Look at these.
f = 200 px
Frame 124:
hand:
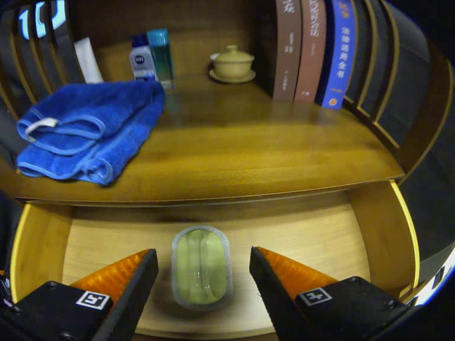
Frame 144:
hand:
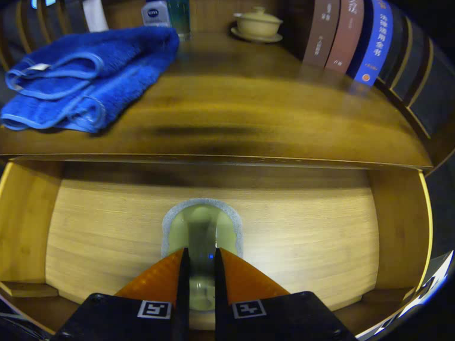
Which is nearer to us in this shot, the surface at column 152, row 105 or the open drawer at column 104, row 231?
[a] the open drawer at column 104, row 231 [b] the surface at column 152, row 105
b
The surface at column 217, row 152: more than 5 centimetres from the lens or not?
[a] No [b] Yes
b
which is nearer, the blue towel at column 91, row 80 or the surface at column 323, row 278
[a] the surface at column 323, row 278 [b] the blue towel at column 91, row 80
b
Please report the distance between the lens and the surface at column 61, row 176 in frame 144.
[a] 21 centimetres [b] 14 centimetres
a
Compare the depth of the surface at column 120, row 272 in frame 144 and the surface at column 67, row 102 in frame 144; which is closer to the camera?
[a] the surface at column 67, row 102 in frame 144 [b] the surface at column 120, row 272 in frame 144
a
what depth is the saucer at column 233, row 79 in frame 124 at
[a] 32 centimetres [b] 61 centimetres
a
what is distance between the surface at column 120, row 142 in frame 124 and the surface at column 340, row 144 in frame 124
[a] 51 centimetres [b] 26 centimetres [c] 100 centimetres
b
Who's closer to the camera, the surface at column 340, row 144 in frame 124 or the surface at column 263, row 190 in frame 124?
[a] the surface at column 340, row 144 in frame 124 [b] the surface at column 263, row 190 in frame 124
b
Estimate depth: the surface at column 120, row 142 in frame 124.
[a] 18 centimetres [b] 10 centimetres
a
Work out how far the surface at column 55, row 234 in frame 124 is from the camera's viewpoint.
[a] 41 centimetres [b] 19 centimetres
b
